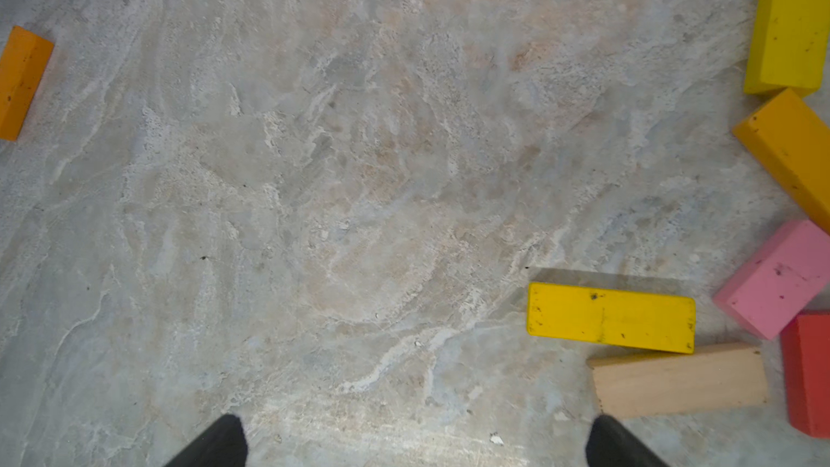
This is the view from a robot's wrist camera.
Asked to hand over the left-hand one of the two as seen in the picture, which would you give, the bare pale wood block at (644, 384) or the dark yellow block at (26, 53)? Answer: The dark yellow block.
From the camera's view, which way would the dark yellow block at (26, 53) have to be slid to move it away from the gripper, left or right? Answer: Left.
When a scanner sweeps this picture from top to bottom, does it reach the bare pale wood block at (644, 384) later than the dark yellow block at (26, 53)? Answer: Yes.
